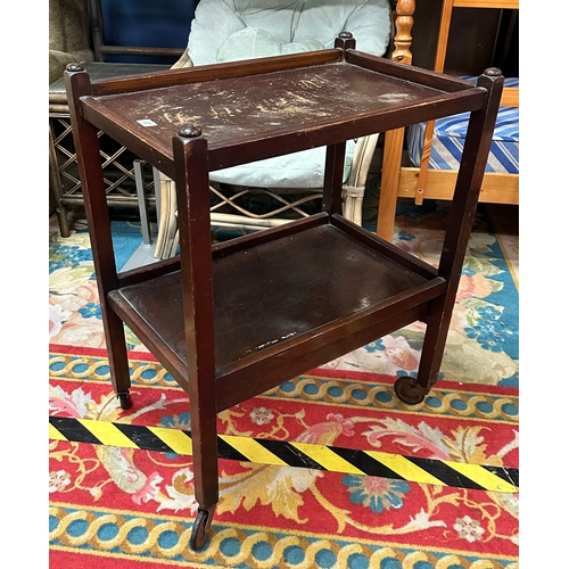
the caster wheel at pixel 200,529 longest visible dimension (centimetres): 7
